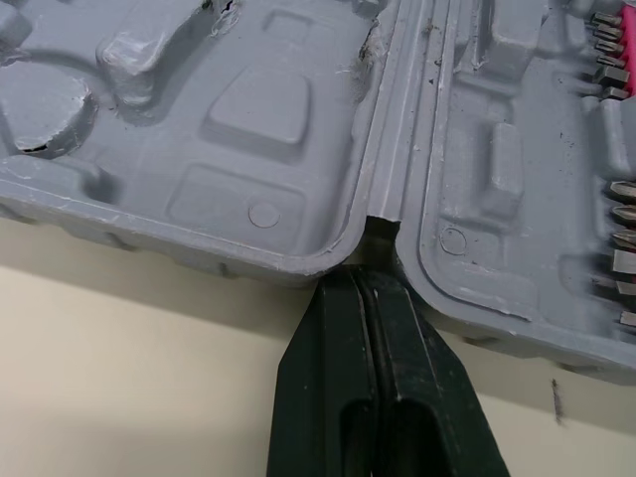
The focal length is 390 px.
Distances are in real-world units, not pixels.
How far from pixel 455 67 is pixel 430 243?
7.5 centimetres

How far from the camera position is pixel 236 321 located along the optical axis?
9.6 cm

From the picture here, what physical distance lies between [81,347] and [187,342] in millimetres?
23

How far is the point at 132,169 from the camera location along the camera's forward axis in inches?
3.99

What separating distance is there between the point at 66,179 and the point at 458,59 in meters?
0.12

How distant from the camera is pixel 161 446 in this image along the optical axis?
8.3 cm

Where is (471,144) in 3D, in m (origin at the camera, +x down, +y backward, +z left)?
(-0.029, -0.119, -0.046)

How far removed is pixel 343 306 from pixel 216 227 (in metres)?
0.04

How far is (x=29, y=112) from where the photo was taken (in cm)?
9.6

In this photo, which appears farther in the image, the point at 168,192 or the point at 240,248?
the point at 168,192

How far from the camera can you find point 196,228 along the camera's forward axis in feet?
0.32

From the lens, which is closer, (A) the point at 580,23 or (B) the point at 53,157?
(B) the point at 53,157

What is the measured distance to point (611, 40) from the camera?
0.14m

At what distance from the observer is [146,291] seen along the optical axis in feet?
0.31

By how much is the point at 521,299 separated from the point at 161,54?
0.351 feet

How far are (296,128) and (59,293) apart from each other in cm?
7.3

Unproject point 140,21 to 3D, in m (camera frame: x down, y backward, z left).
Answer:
(-0.060, -0.106, 0.049)

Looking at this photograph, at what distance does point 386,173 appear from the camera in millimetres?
92

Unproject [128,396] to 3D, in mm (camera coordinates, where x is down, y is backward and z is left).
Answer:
(34, -86, 43)

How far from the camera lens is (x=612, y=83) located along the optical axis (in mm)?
130

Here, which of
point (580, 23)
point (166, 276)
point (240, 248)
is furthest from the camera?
point (580, 23)

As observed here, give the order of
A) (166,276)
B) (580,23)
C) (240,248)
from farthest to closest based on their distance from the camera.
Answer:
(580,23)
(166,276)
(240,248)

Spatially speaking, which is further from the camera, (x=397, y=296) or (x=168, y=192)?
(x=168, y=192)
